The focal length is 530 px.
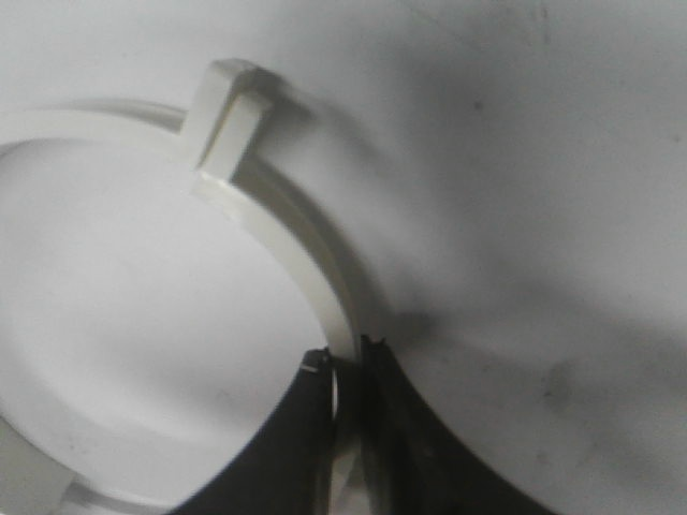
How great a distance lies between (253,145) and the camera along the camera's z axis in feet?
0.402

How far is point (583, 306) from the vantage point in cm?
13.0

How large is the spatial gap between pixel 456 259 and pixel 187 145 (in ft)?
0.222

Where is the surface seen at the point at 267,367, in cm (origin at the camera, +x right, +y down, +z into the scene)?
(-1.9, 3.2, 13.8)

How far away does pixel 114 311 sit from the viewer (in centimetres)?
13.6

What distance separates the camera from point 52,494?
0.482 ft

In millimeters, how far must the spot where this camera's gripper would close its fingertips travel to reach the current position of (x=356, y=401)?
4

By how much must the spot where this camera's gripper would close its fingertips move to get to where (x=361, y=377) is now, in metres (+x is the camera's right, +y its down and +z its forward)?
(0.002, -0.003, 0.001)

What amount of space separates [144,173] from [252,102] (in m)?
0.036

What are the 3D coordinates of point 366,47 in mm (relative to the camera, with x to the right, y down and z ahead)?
(6, -43, 114)

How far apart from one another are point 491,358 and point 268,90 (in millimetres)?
86

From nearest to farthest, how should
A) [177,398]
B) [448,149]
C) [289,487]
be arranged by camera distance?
[289,487]
[448,149]
[177,398]

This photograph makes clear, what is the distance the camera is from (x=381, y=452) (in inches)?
2.92

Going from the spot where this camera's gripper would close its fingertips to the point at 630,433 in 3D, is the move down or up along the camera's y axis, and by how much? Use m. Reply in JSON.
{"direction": "down", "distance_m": 0.018}

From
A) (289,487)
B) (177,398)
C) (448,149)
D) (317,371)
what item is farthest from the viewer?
(177,398)

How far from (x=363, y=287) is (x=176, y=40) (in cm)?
7.1

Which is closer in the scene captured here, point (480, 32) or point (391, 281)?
point (480, 32)

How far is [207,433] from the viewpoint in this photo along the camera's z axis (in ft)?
0.480

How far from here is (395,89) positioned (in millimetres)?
117

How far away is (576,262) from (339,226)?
57 mm

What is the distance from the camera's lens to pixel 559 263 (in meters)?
0.127

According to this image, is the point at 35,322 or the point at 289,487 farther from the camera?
the point at 35,322

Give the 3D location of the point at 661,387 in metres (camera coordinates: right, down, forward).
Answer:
(0.082, 0.036, 0.136)

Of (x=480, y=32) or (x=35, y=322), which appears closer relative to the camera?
(x=480, y=32)

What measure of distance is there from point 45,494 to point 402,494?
0.417 feet

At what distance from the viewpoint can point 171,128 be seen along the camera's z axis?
0.340 feet

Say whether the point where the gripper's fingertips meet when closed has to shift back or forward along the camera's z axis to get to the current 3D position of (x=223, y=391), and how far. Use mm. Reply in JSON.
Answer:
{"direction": "forward", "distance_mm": 25}
